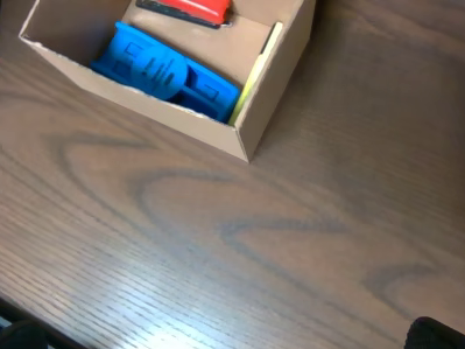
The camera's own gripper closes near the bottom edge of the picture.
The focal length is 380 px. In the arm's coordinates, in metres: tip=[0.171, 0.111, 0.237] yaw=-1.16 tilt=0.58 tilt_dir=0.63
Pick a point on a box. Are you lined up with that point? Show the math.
Box: pixel (69, 25)
Where the gripper would land: (263, 285)
Gap right in the picture ≈ -0.166 m
Gap up in the picture ≈ 0.226 m
Picture right, in the arm's axes = (cos(yaw), sin(yaw)) = (cos(-1.16), sin(-1.16)) = (0.399, -0.917)
Picture up, in the arm's axes = (-sin(yaw), cos(yaw)) = (0.917, 0.399)
Move = gap right * picture right + gap up * picture up = -0.166 * (0.399, -0.917) + 0.226 * (0.917, 0.399) = (0.141, 0.242) m
Goal = tip + move = (0.171, 0.111) + (0.141, 0.242) = (0.312, 0.353) m
Length of the move = sqrt(0.141^2 + 0.242^2) = 0.280 m
Lined up (within 0.02 m)? 0.280 >= 0.02, so no
